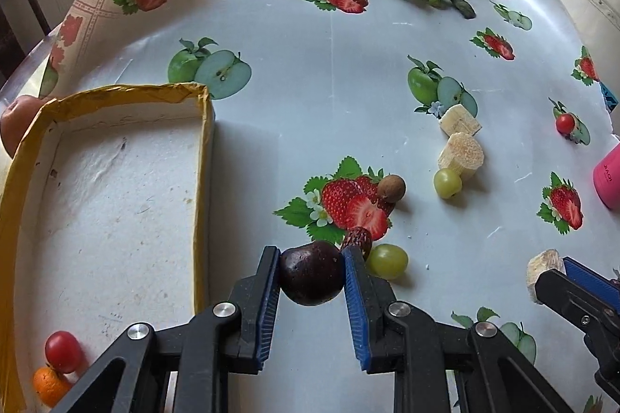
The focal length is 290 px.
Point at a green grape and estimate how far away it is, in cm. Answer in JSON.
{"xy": [387, 261], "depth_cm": 18.4}
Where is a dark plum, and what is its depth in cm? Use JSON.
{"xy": [311, 271], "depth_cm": 10.6}
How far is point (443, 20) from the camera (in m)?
0.349
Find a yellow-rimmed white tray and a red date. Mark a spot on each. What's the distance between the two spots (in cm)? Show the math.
Yellow-rimmed white tray: at (203, 163), depth ≈ 18.4 cm
Red date: at (357, 237), depth ≈ 19.3 cm
Gap in the image plane ≈ 11.4 cm
Depth gap = 19.3 - 18.4 = 0.9 cm
Total distance = √(gap in the image plane² + depth gap²) = √(11.4² + 0.9²) = 11.4 cm
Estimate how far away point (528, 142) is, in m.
0.274
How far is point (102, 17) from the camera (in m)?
0.257
